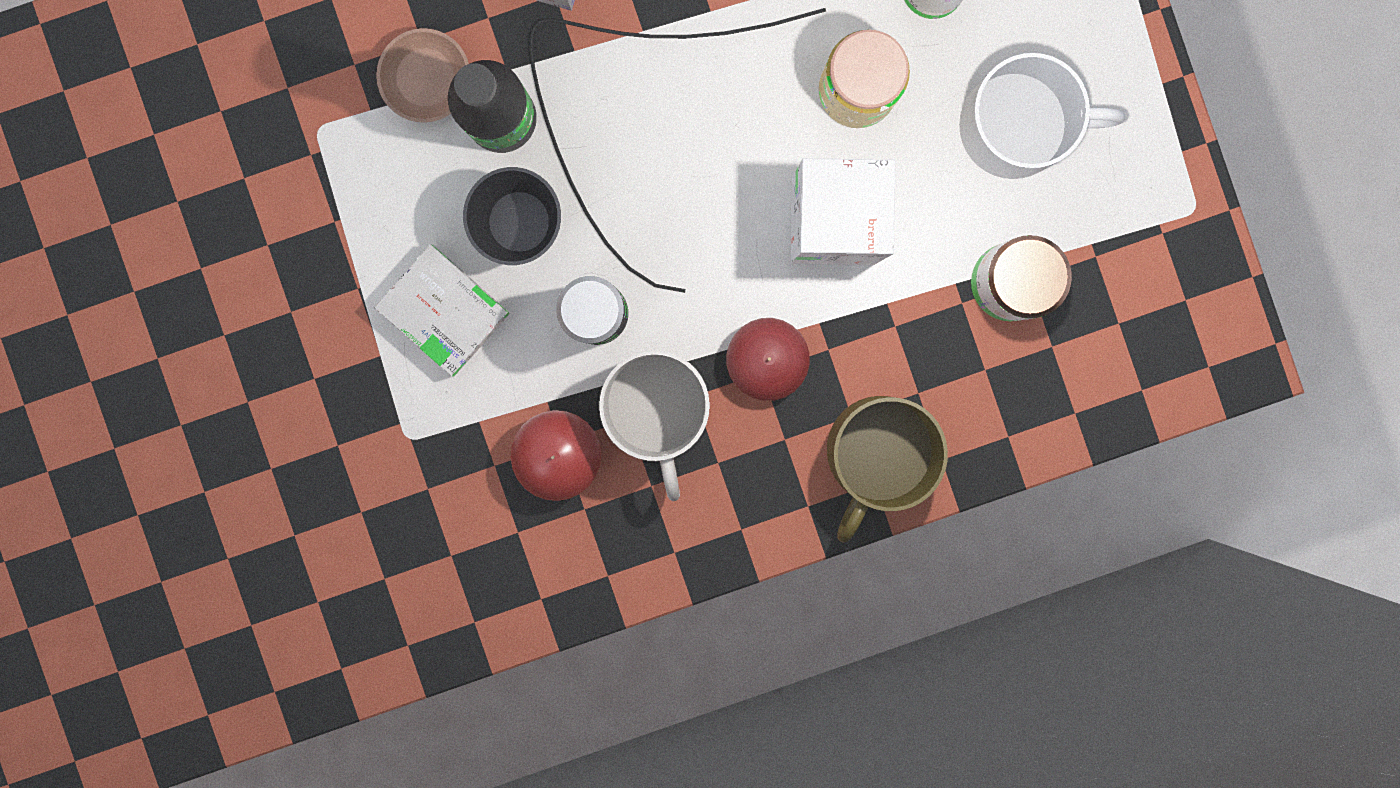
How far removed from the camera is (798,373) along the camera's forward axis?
73.69 inches

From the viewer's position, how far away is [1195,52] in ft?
8.545

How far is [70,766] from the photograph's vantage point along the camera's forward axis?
1.928m

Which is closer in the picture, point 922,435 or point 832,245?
point 832,245

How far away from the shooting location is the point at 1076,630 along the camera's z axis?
2.310 m

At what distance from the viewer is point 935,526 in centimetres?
261.1

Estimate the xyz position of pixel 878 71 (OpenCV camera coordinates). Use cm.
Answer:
(13.9, -25.2, 178.3)

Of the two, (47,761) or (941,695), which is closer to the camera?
(47,761)

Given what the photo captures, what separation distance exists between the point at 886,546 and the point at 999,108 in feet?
2.654

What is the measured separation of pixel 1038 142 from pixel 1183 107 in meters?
0.126

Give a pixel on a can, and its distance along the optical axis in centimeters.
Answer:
[1021, 278], 180.2 centimeters

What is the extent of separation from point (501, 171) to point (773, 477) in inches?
13.57

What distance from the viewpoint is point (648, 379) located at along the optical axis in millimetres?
1920

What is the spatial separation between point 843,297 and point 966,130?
174 millimetres

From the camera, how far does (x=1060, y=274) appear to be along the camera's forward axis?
1.802 meters

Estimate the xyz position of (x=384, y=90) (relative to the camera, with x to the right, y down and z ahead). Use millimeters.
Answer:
(-264, -254, 1907)

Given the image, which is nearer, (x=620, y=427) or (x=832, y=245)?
(x=832, y=245)

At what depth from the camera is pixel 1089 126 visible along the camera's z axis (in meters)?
1.892
